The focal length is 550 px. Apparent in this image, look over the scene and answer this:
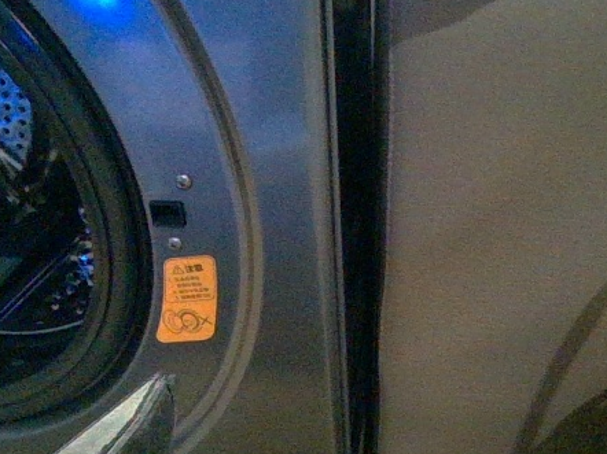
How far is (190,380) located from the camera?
343 mm

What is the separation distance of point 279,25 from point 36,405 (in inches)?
12.75

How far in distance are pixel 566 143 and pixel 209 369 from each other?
0.238m

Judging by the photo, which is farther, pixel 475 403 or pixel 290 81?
pixel 475 403

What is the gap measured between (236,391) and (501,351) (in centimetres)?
16.6

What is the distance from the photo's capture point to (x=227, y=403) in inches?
13.50

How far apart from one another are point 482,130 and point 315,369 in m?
0.161

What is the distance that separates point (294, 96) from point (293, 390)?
0.176 meters

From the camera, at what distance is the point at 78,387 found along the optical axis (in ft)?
1.242

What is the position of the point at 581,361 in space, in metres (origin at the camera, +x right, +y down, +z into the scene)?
(0.170, 0.082, 0.319)

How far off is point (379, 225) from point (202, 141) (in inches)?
4.25

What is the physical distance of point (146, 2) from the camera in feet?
0.795

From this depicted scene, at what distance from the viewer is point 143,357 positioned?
1.127ft

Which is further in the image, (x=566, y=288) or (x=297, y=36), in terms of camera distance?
(x=566, y=288)

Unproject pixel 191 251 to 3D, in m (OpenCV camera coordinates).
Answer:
(-0.060, 0.014, 0.298)

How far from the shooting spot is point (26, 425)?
400 mm

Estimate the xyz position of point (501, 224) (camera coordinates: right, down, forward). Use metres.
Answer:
(0.107, -0.002, 0.288)

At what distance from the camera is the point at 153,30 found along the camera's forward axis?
247mm

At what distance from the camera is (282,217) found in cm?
27.6

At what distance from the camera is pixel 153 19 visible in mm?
245

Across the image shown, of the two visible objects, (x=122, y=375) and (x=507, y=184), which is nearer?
(x=507, y=184)
